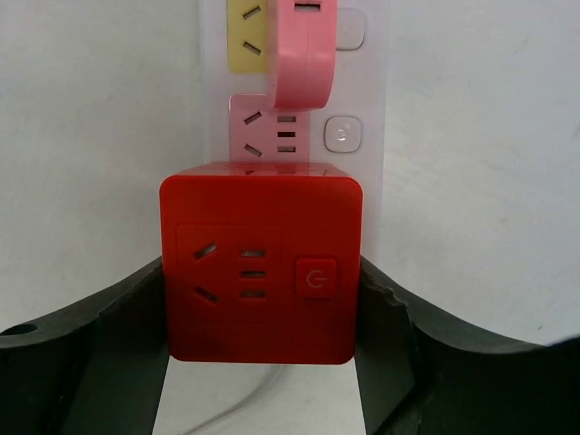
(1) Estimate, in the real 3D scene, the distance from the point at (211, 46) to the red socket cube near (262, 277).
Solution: 0.126m
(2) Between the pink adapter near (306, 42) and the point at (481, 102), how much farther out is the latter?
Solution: 0.075m
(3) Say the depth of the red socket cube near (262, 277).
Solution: 0.113m
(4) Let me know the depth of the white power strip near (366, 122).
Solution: 0.192m
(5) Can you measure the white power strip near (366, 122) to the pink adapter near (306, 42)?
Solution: 0.076m
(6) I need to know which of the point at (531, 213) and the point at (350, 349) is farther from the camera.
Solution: the point at (531, 213)
